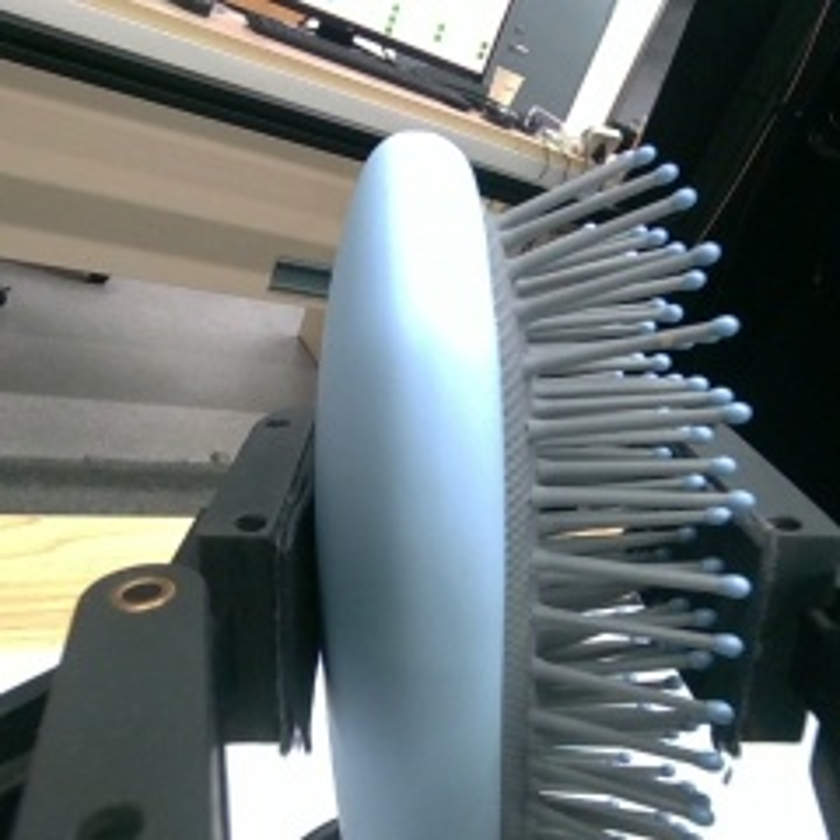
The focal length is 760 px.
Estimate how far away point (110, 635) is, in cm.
6.4
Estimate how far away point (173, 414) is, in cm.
156.3
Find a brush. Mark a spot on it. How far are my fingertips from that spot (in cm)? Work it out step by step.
Where the fingertips would meet: pixel (472, 470), depth ≈ 11.4 cm
Brush: pixel (463, 656), depth ≈ 7.0 cm
Ahead = object depth - fingertip depth = 7.0 - 11.4 = -4.4 cm
Right of the fingertips ≈ -0.4 cm
Down from the fingertips ≈ 1.4 cm
Total distance = √(ahead² + right² + down²) = √((-4.4)² + (-0.4)² + 1.4²) = 4.6 cm
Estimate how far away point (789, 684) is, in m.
0.08
